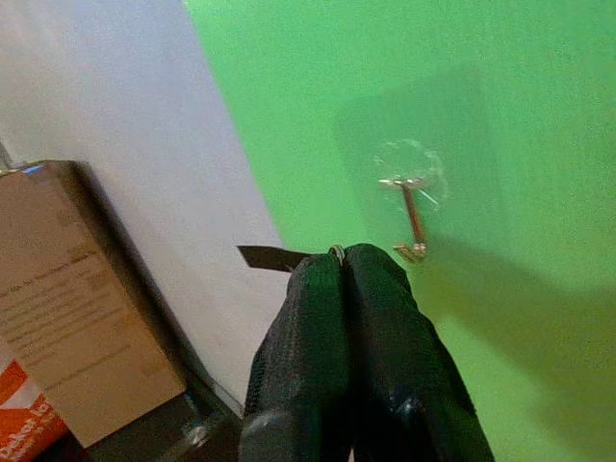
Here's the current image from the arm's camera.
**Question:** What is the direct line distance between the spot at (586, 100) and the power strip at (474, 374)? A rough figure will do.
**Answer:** Not found

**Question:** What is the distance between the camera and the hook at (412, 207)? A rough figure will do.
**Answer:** 4 inches

